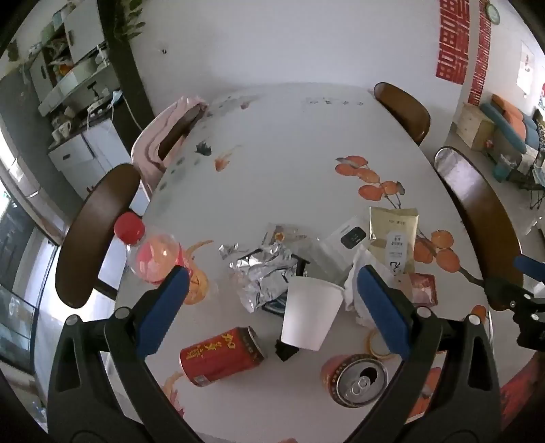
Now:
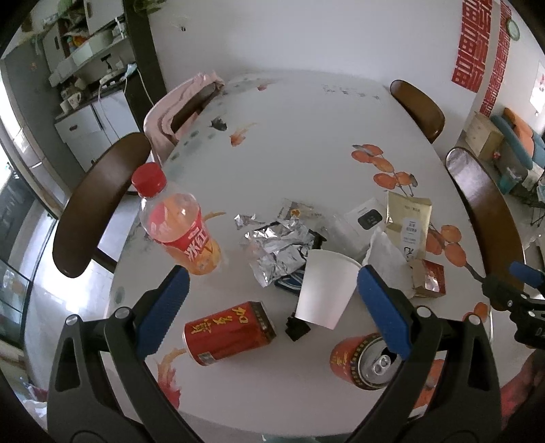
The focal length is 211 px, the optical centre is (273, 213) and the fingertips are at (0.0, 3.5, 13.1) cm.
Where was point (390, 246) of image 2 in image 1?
[375, 263]
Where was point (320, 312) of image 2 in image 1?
[303, 336]
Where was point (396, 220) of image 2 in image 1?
[380, 236]
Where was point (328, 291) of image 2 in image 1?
[311, 316]
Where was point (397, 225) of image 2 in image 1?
[382, 240]
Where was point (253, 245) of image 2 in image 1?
[238, 274]
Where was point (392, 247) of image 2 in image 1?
[378, 263]
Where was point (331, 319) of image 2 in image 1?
[316, 341]
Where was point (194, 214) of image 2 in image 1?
[175, 253]
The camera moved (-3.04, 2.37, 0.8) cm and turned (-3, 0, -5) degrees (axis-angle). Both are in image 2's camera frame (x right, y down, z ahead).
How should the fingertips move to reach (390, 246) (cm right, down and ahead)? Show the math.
Same point in image 1: (375, 263)
Lens distortion: too large to triangulate
Estimated depth ≈ 28.3 cm
Right of the camera ≈ 17.8 cm
Down from the camera ≈ 5.1 cm
From the fingertips = (right, down, depth) - fingertips = (17.8, 5.1, 28.3) - (0.0, 3.5, 13.1) = (17.8, 1.6, 15.2) cm
Between the fingers? no
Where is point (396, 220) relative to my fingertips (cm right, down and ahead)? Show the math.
Same point in image 1: (380, 236)
Lens distortion: too large to triangulate
Estimated depth ≈ 29.5 cm
Right of the camera ≈ 19.6 cm
Down from the camera ≈ 1.2 cm
From the fingertips = (right, down, depth) - fingertips = (19.6, 1.2, 29.5) - (0.0, 3.5, 13.1) = (19.6, -2.3, 16.4) cm
Between the fingers? no
